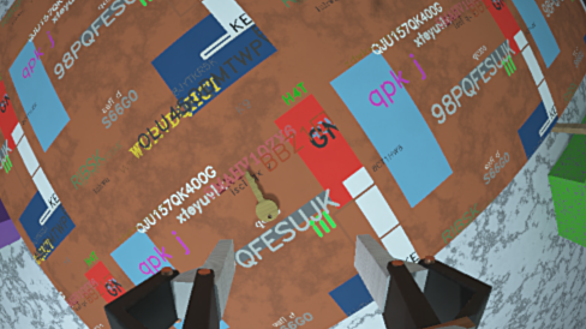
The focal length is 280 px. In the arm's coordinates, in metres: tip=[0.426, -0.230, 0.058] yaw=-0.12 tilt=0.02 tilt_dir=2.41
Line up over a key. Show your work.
Key: pixel (263, 203)
Going straight down, the gripper lands at: (287, 199)
Offset right in the picture ≈ -0.023 m
Offset up in the picture ≈ -0.003 m
Picture right, in the arm's axes = (cos(yaw), sin(yaw)) = (cos(-0.12), sin(-0.12)) = (0.993, -0.120)
Picture up, in the arm's axes = (-sin(yaw), cos(yaw)) = (0.120, 0.993)
Move = offset right × picture right + offset up × picture up = -0.023 × (0.993, -0.120) + (-0.003) × (0.120, 0.993) = (-0.023, 0.000) m
New position = tip + move = (0.426, -0.230) + (-0.023, 0.000) = (0.403, -0.230) m
Length of the move = √((-0.023)² + 0.000²) = 0.023 m
Lined up before moving (within 0.02 m)? 0.023 ≥ 0.02, so no
